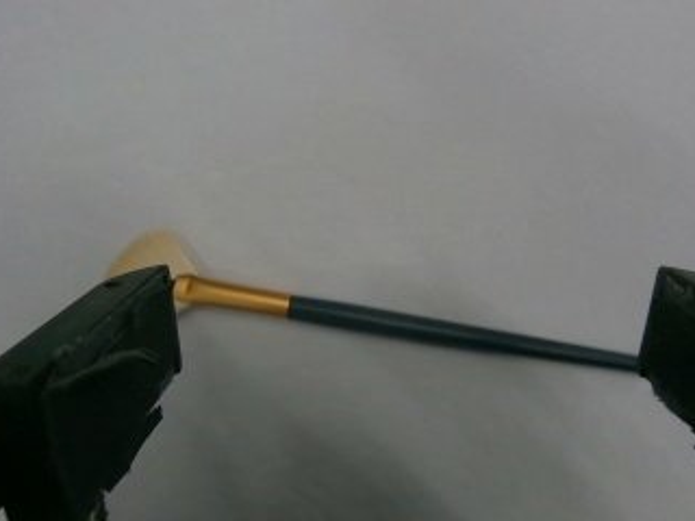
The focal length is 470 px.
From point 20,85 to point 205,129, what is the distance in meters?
0.067

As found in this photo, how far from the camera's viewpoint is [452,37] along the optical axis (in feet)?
0.522

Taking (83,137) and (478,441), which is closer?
(478,441)

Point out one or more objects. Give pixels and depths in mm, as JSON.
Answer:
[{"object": "make-up brush", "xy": [413, 326], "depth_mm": 142}]

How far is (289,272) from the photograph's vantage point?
0.487 ft

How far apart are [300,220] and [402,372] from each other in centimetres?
5.7

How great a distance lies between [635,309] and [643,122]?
0.062 meters

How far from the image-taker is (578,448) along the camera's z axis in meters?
0.136

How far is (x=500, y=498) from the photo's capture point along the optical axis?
0.135m

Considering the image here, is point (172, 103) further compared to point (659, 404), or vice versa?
point (172, 103)

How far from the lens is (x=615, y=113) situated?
0.152 m

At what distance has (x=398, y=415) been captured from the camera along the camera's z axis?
14.0cm

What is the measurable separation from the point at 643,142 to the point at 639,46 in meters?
0.034

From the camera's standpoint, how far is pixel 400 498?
137 mm

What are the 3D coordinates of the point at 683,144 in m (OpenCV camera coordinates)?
(0.109, -0.038, 0.149)

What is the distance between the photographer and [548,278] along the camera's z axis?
0.144 metres

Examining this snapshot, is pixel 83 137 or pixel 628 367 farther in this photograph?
pixel 83 137

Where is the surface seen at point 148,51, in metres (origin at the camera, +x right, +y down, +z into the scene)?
(-0.068, -0.072, 0.163)
